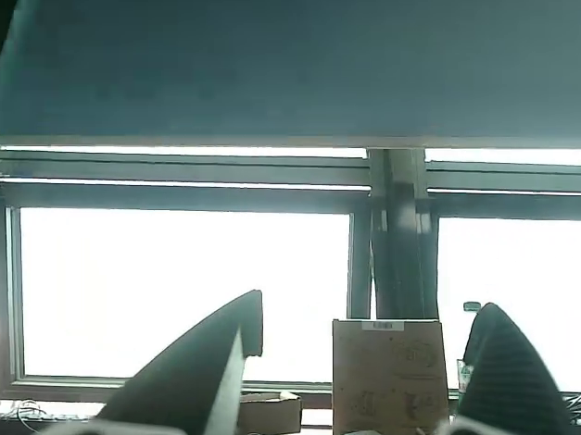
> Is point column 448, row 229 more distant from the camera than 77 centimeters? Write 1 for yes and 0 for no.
1
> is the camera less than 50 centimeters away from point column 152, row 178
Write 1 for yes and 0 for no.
0
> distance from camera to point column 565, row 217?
101.6 centimeters
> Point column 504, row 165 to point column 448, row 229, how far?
20.7 centimeters
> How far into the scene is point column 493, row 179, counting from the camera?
102.0 centimeters
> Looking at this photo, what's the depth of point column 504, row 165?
102.7 centimeters
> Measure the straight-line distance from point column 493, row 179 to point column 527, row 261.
21.9 centimeters
